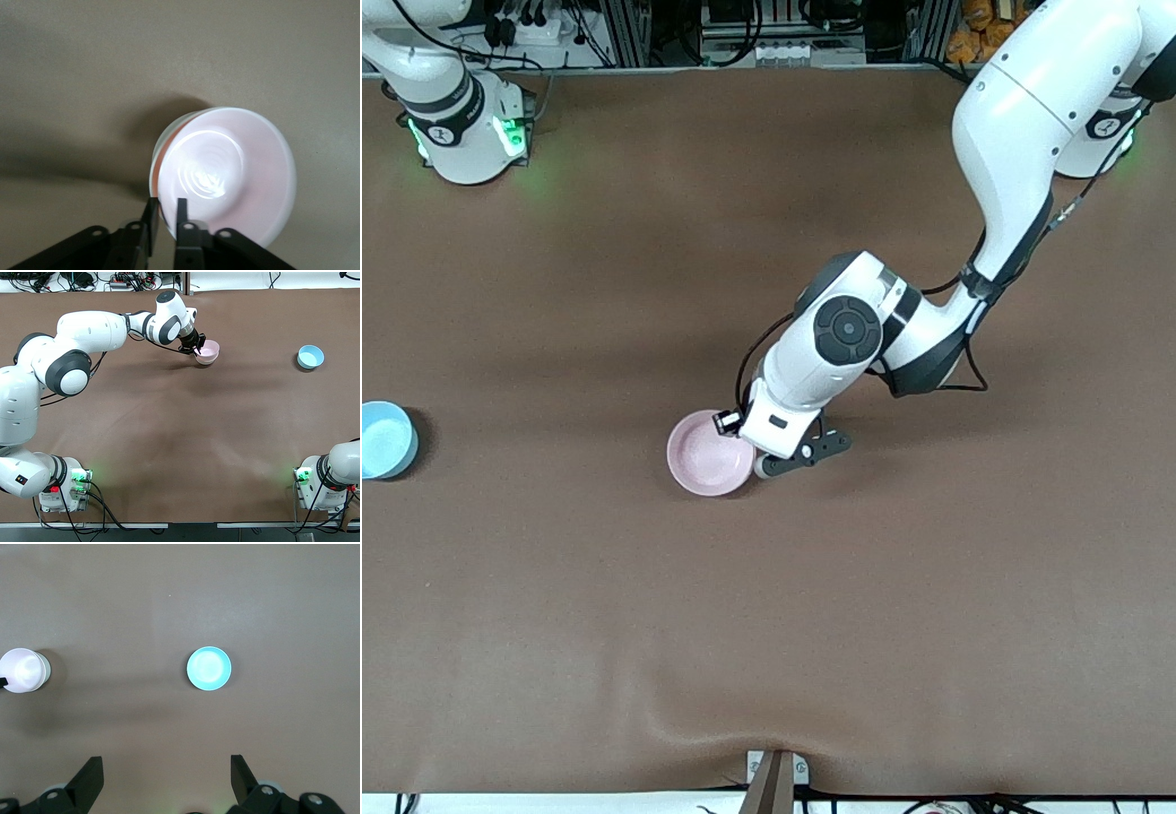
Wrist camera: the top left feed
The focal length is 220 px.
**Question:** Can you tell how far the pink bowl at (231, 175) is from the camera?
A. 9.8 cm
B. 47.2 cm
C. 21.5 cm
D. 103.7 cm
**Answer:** C

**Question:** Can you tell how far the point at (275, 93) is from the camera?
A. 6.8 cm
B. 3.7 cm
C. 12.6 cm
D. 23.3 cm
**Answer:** D

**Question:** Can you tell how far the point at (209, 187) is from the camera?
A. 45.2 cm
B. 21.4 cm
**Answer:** B

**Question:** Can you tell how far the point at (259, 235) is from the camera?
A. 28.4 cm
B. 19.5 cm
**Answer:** B

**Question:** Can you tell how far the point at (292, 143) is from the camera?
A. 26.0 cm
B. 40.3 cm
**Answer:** A

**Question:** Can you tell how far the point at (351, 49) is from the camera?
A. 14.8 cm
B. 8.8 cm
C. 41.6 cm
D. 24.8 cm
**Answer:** D

